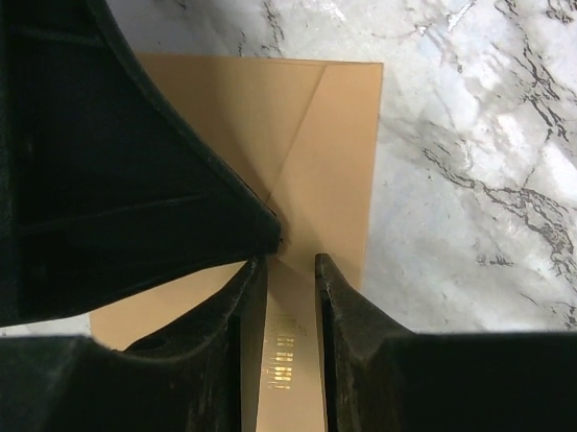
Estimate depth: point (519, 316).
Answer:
It's roughly 0.146 metres from the lens.
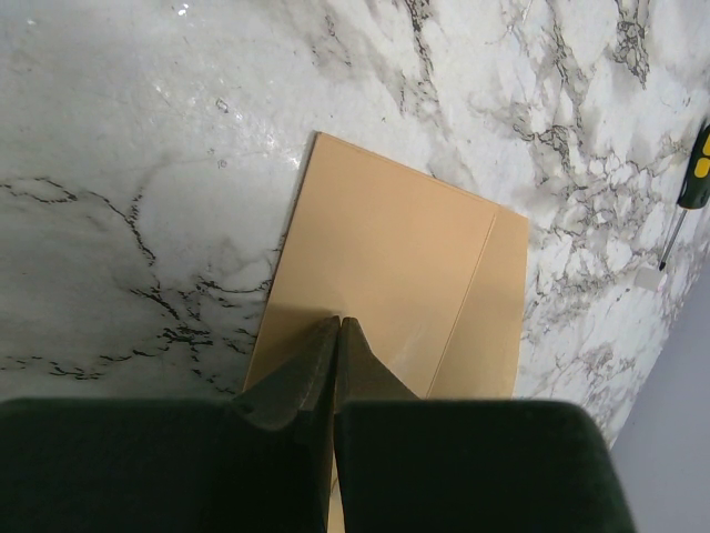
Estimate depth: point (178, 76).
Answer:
It's roughly 0.094 metres from the lens.
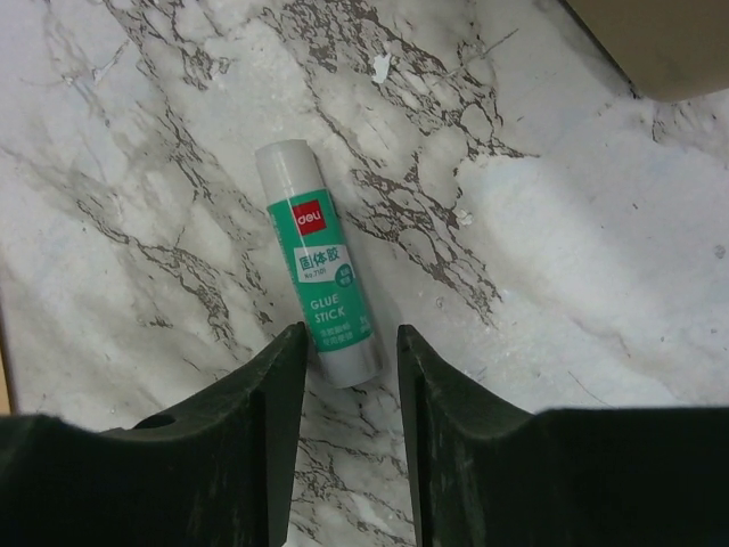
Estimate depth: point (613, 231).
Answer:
It's roughly 0.151 metres from the lens.
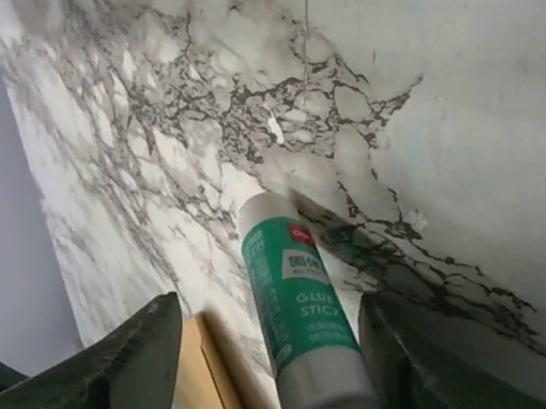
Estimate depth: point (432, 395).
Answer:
It's roughly 0.079 metres from the lens.
